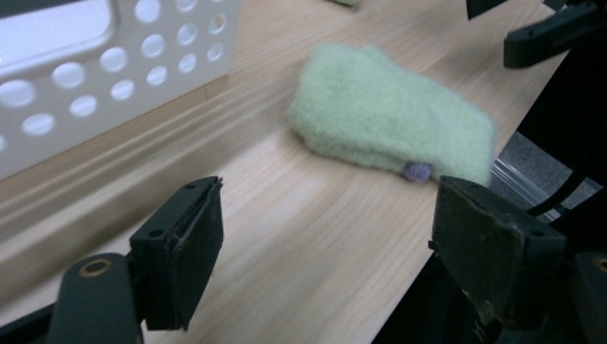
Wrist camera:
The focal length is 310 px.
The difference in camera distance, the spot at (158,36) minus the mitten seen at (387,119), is -3.6cm.
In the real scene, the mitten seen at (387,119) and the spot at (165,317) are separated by 12.4cm, point to point.
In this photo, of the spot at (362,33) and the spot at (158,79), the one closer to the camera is the spot at (158,79).
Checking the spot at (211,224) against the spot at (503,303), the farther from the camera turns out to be the spot at (211,224).
